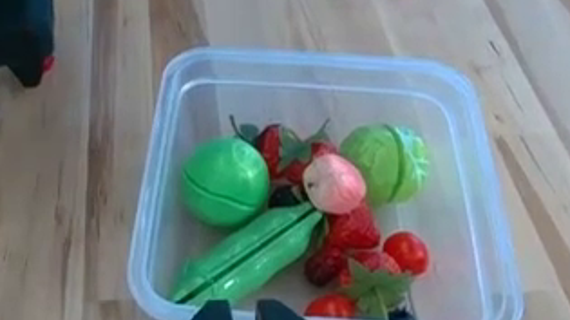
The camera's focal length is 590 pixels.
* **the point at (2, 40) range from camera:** 30.2cm.
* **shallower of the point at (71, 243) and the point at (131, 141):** The point at (71, 243).
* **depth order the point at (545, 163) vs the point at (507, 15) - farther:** The point at (507, 15).
